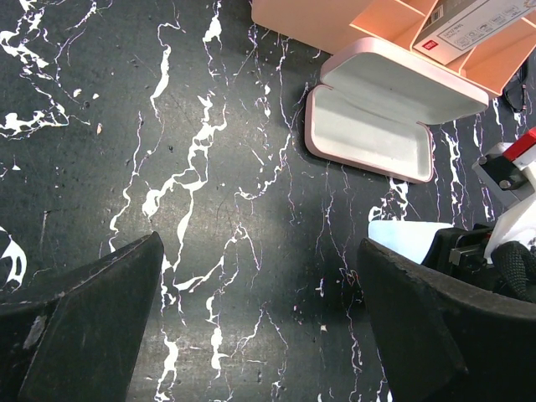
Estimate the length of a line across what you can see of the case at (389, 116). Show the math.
Physical size ~ 10.5 cm
Edge pixels: (363, 168), (419, 58)
Apparent size = sqrt((419 - 363)**2 + (168 - 58)**2) = 123 px
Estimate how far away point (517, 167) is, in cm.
18.8
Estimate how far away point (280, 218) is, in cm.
28.3
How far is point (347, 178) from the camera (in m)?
0.324
